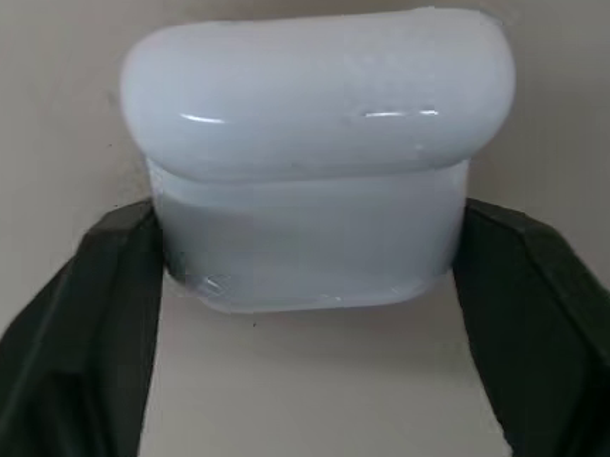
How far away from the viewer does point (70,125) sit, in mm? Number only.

89

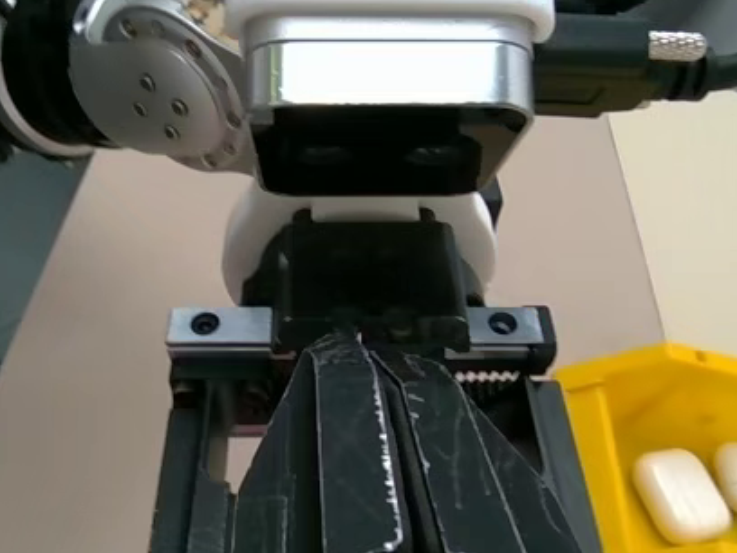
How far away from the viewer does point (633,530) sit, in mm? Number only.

345

